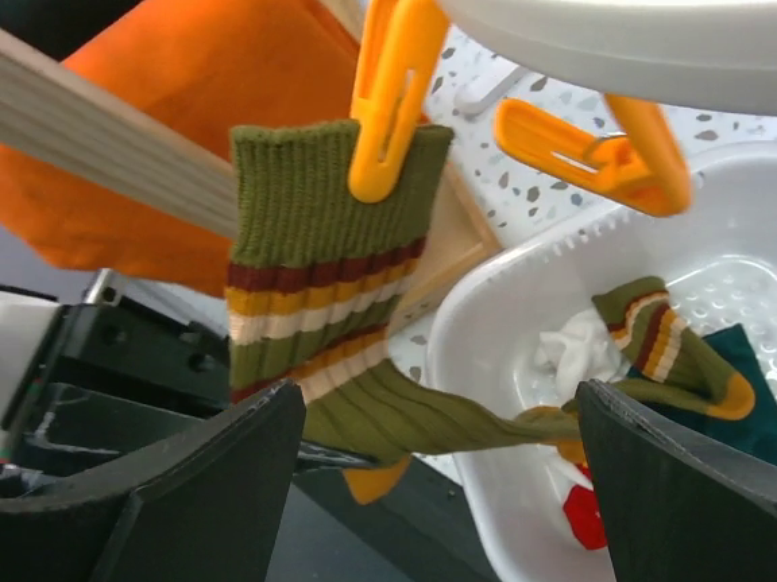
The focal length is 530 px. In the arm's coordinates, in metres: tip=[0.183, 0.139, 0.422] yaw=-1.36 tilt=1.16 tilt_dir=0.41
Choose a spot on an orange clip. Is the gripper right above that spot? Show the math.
Orange clip: pixel (391, 84)
Where the gripper would land: (610, 432)
Gap right in the image ≈ -0.007 m
Gap up in the image ≈ 0.087 m
Image right, in the arm's axes = (cos(yaw), sin(yaw)) = (cos(-1.36), sin(-1.36)) = (0.209, -0.978)
Image up, in the arm's axes = (-sin(yaw), cos(yaw)) = (0.978, 0.209)
Move = gap right × image right + gap up × image up = -0.007 × (0.209, -0.978) + 0.087 × (0.978, 0.209) = (0.084, 0.025) m
Goal = tip + move = (0.183, 0.139) + (0.084, 0.025) = (0.267, 0.164) m
Length of the move = √(0.084² + 0.025²) = 0.088 m
Lined up (within 0.02 m)? 0.088 ≥ 0.02, so no
